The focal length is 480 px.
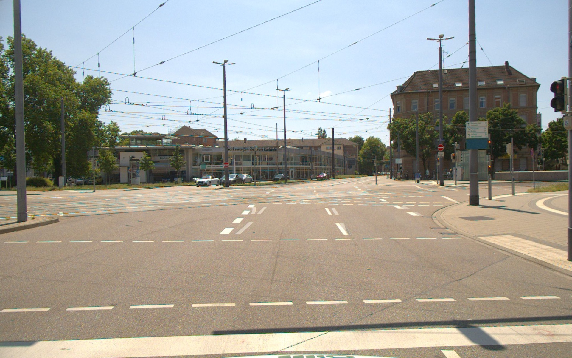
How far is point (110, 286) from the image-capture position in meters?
6.62

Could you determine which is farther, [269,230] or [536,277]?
[269,230]

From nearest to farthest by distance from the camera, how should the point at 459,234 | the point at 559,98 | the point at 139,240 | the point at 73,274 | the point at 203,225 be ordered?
1. the point at 73,274
2. the point at 559,98
3. the point at 139,240
4. the point at 459,234
5. the point at 203,225

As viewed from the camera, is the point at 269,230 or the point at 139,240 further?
the point at 269,230

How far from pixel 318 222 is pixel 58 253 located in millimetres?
8519

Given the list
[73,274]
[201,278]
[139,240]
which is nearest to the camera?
[201,278]

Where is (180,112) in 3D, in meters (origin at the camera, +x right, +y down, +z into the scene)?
(-7.20, -3.96, 31.54)

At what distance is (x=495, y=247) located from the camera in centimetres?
1070

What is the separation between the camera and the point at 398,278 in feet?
23.8

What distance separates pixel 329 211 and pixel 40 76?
64295 mm

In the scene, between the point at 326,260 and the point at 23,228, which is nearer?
the point at 326,260

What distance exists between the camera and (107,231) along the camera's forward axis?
13.3 m

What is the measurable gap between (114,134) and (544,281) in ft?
258

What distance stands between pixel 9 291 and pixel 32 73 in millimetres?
67803

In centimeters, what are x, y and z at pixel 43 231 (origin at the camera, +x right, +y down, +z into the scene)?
(-674, 144, 1314)

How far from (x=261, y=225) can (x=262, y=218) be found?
2366mm

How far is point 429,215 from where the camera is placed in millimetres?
18581

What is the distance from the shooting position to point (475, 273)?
775 cm

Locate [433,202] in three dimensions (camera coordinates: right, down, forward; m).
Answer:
(7.32, 1.30, 24.59)

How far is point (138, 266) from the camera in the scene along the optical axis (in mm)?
8233

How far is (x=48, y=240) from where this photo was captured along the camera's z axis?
37.9ft

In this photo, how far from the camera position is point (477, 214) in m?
17.8

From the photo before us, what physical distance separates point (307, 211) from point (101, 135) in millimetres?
64592
